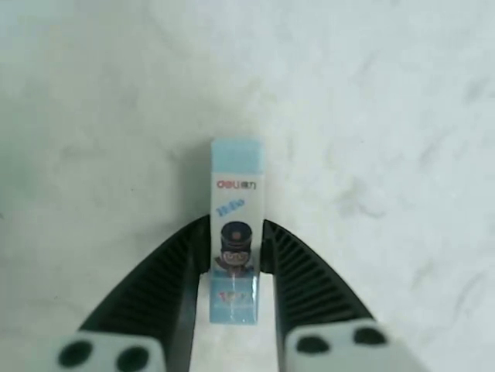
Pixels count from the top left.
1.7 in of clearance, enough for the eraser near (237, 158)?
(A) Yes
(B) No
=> (A)
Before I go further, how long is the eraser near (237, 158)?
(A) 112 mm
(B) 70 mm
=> (B)
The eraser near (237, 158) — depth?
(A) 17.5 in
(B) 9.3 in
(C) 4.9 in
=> (C)
